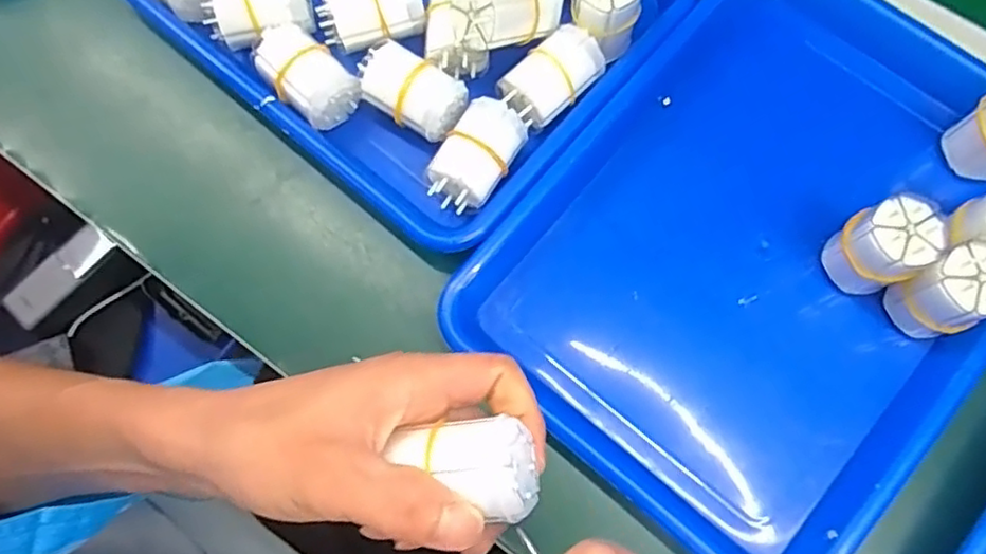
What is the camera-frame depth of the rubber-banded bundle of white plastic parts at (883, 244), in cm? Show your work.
Edge pixels: (827, 277), (940, 212)
Physical size parallel to the image plane ≈ 7.0 cm
Size in pixels = √((940 - 827)² + (277 - 212)²) = 130 px
Focal length ≈ 680 px
Distance = focal length · physical size / size in pixels = 680 · 7.0 / 130 = 36.6 cm
